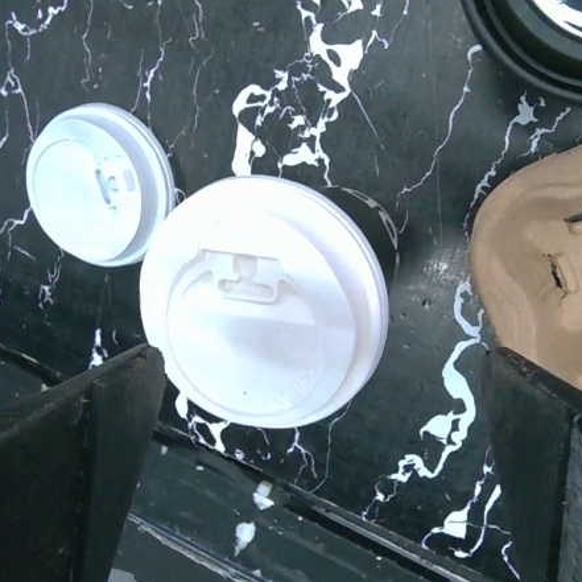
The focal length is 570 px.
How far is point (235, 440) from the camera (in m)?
0.352
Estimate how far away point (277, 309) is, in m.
0.188
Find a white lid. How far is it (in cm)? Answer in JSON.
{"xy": [100, 185], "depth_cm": 31.1}
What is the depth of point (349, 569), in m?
0.359
